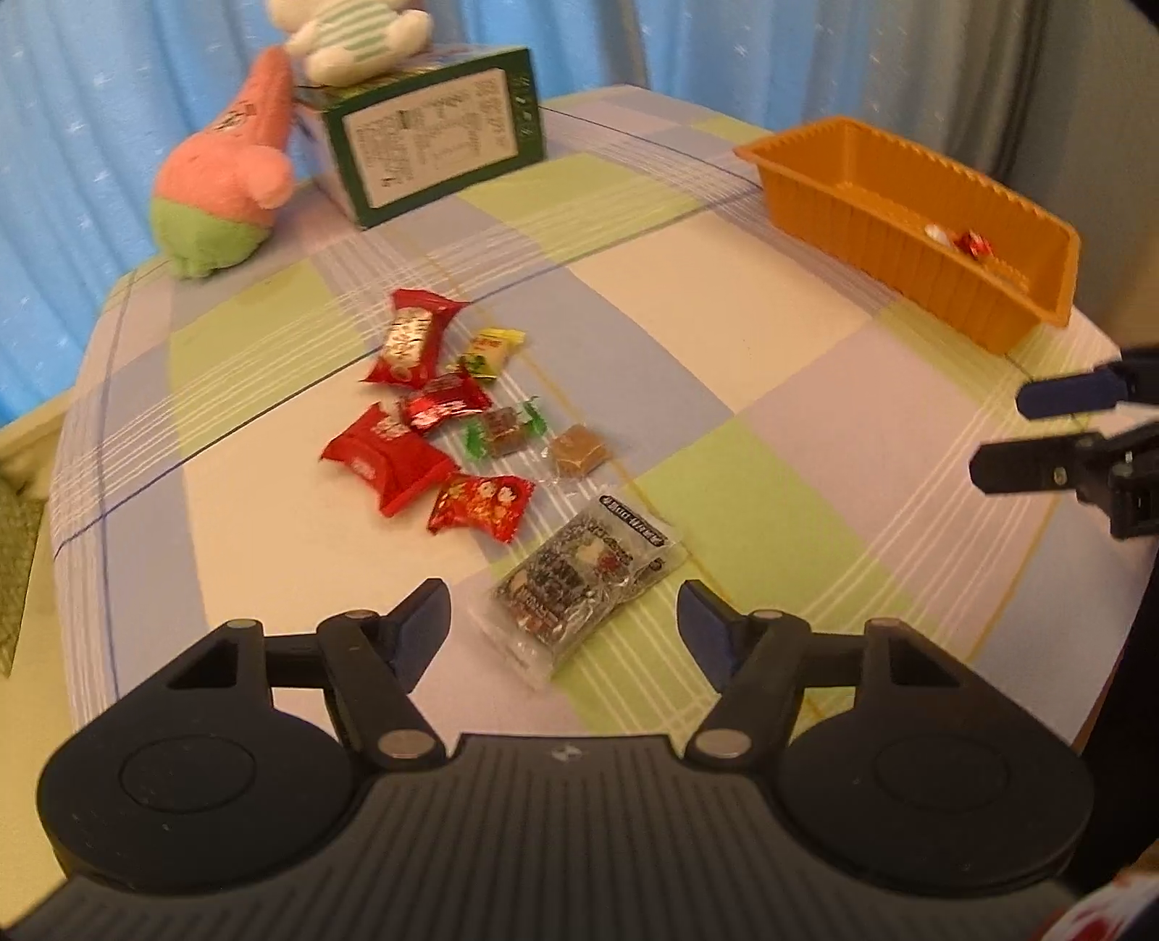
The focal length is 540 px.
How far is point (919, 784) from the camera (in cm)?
4.5
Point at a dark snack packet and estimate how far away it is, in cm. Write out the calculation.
Position in the image: (589, 571)
Endpoints: (502, 648), (654, 516)
Apparent size = √((654 - 502)² + (648 - 516)²) = 201 px
Real size ≈ 8.2 cm
Distance from the camera = focal length × real size / apparent size = 540 × 8.2 / 201 = 22.0 cm
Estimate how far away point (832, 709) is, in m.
0.178
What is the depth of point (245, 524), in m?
0.259
